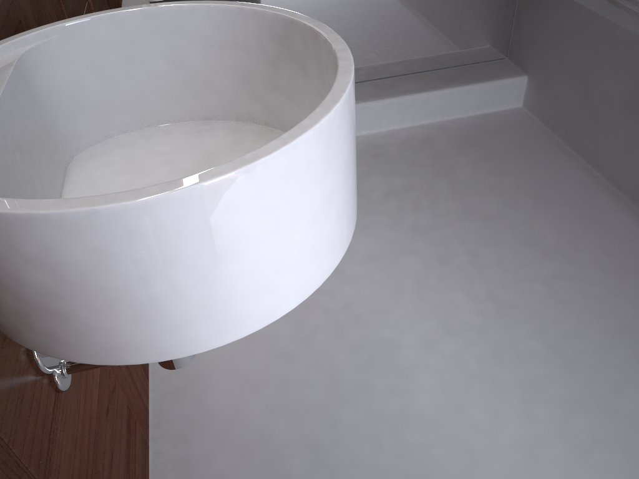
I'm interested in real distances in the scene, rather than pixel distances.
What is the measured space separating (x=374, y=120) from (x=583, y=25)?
29.1 inches

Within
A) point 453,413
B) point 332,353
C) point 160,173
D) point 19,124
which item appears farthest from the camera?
point 332,353

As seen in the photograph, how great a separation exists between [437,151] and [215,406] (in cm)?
120

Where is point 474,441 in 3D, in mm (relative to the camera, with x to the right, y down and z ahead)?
(319, 416, 1140)

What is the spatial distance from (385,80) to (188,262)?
1.87 meters

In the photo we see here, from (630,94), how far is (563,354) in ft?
2.71

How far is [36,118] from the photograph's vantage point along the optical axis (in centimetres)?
61

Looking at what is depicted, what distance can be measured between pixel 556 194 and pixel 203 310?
156 centimetres

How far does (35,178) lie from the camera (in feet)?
1.88

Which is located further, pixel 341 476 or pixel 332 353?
pixel 332 353

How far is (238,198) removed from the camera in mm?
397

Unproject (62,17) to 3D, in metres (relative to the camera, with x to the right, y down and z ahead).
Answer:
(-0.54, -0.47, 1.16)

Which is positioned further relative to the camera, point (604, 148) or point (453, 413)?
point (604, 148)

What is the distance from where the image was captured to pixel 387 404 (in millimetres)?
1216

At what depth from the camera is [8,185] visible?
50 cm

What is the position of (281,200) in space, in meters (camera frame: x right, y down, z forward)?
(-0.03, -0.03, 0.43)

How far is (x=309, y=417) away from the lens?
3.95 feet

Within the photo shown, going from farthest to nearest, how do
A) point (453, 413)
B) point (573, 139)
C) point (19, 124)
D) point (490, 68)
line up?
point (490, 68) → point (573, 139) → point (453, 413) → point (19, 124)

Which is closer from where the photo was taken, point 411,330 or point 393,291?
point 411,330

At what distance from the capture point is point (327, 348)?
1.34m

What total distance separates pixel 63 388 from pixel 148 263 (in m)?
0.43

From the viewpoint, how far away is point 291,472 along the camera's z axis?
111 cm

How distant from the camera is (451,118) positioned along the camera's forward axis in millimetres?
2137
